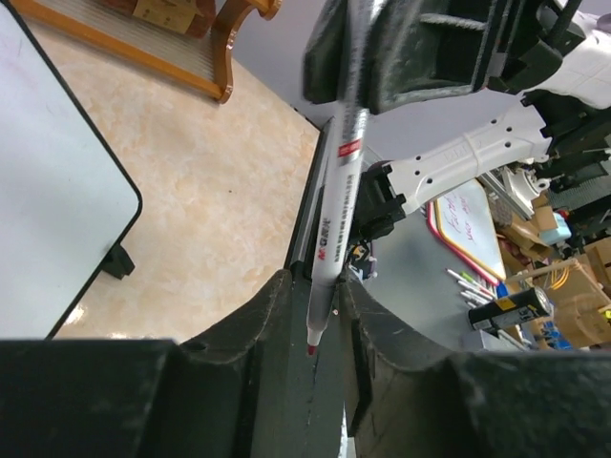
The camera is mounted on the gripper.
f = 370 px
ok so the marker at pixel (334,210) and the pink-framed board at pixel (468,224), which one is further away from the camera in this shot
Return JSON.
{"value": "pink-framed board"}

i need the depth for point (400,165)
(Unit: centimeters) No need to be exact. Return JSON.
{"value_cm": 50}

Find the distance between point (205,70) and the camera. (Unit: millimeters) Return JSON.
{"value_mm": 581}

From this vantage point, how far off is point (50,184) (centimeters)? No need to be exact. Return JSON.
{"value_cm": 29}

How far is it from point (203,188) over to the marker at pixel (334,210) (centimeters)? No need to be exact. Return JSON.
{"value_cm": 41}

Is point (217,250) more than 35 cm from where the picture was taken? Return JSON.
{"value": true}

